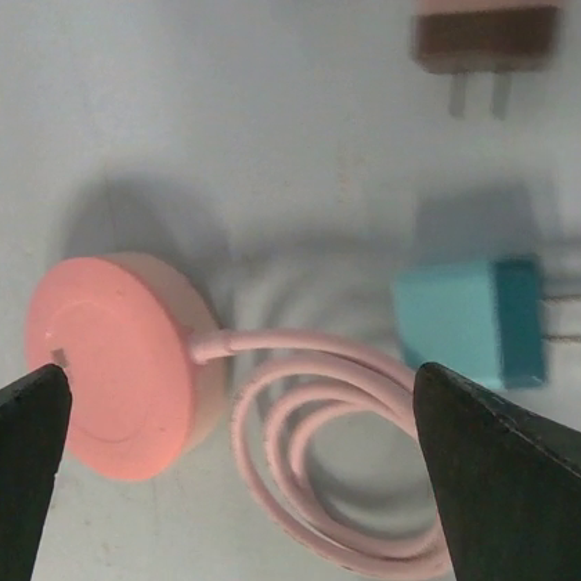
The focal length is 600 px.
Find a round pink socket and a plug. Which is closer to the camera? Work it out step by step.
Round pink socket: at (116, 307), depth: about 24.5 cm
Plug: at (466, 305), depth: about 18.7 cm
Depths: 18.7 < 24.5
Closer to the camera: plug
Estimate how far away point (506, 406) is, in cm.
10.8
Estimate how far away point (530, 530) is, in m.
0.086
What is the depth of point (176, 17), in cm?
24.8
